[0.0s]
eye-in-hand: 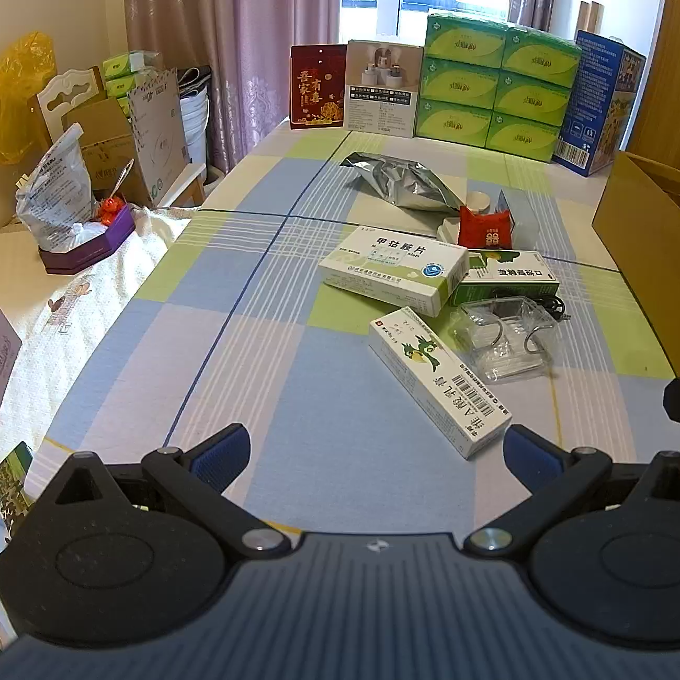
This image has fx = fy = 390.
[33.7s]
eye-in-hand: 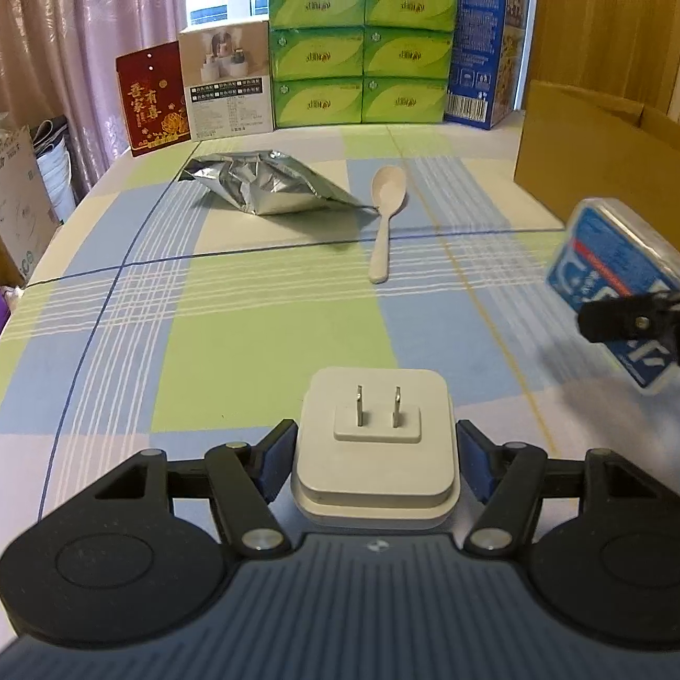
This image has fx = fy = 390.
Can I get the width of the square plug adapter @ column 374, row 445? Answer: 55 mm
